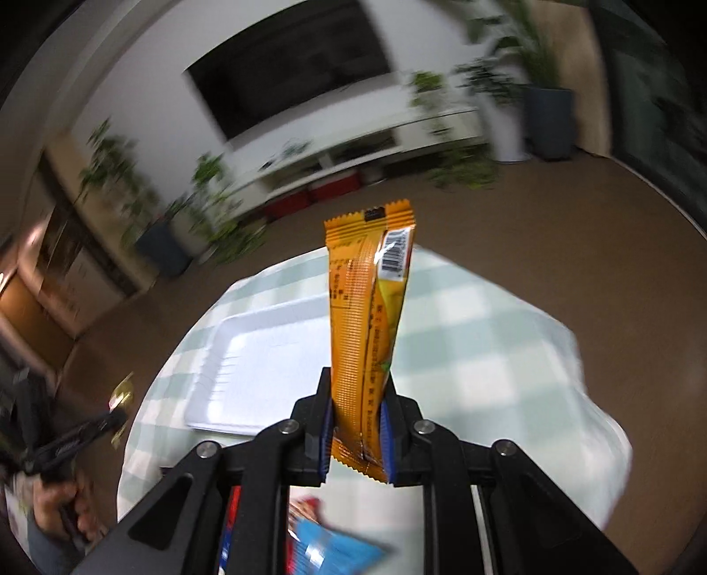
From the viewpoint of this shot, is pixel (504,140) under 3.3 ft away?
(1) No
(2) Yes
1
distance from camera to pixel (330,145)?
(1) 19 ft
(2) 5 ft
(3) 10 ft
2
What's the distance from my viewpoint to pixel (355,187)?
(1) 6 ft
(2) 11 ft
1
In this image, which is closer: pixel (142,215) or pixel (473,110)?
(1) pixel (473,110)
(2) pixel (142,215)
1
